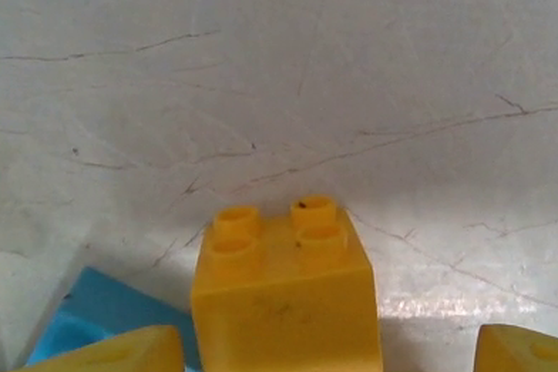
Would the blue lego at (x=101, y=307) survive a crop that discards the right half of the image? -> yes
Would it be wrong to say the blue lego at (x=101, y=307) is in the right half of the picture? -> yes
